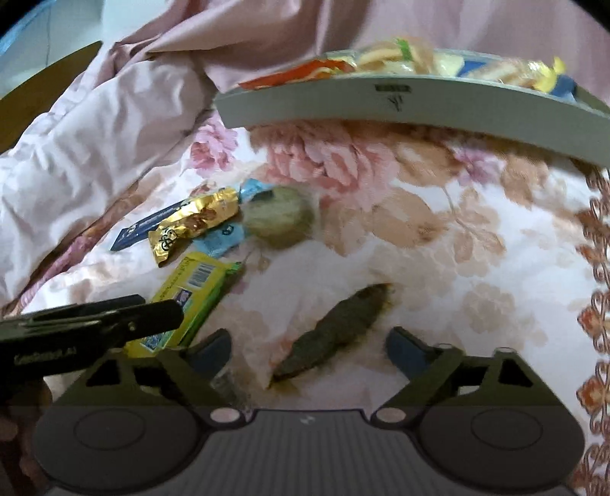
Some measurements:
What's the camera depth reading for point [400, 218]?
20.0 centimetres

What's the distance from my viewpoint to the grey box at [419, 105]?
15.0 centimetres

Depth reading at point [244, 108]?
22.5 centimetres

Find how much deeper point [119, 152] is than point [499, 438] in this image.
26.3 centimetres

